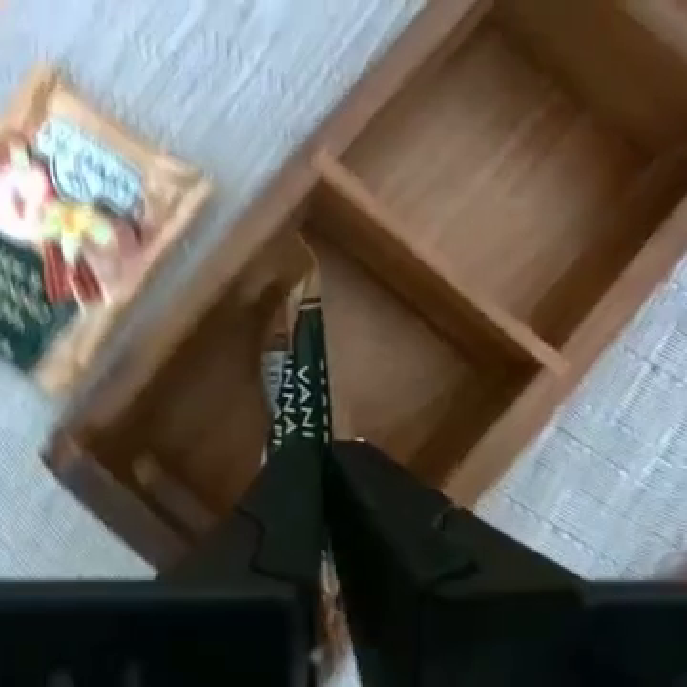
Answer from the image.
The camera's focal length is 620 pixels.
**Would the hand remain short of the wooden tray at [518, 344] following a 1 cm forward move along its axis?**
Yes

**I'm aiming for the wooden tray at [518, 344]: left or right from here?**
Right

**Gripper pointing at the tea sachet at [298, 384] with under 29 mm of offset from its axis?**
Yes

